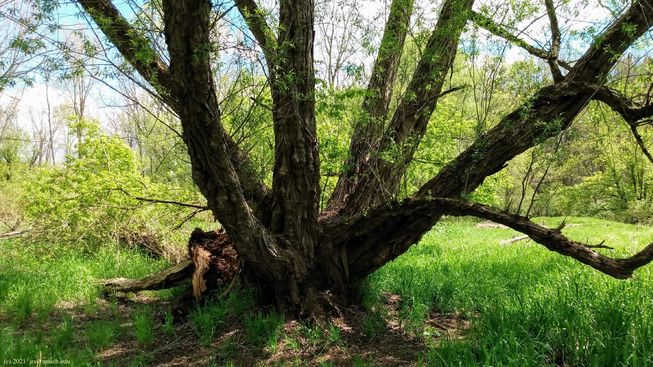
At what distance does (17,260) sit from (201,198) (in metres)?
3.48

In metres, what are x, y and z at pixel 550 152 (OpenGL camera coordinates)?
(2.05, 0.28, -3.22)

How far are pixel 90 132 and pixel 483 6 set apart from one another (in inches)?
271

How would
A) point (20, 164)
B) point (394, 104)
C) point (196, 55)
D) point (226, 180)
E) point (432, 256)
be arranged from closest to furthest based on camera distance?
point (196, 55)
point (226, 180)
point (394, 104)
point (432, 256)
point (20, 164)

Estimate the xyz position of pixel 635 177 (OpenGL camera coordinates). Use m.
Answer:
(14.43, 0.28, -16.39)

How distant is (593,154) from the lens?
1209cm

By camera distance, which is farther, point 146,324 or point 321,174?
point 321,174

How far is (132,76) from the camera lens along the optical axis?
2.85 meters

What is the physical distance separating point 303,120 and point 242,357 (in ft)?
7.35

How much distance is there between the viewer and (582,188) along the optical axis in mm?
17812

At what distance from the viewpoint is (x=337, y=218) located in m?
4.05

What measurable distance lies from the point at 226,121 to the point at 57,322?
3131 mm

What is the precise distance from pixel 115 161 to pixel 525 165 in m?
7.30

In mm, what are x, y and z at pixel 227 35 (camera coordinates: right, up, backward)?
(-795, 1187, -2822)

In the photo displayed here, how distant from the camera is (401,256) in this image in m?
6.77

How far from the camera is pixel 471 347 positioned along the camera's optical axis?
2789 mm

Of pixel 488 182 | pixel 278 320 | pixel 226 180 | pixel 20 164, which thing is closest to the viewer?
pixel 226 180

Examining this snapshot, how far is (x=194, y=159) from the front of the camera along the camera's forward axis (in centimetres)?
290

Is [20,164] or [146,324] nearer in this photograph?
[146,324]

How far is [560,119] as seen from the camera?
2.94 meters

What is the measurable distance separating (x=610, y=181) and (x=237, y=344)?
2050 centimetres

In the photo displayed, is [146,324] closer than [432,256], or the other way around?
[146,324]

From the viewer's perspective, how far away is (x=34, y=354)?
299 centimetres
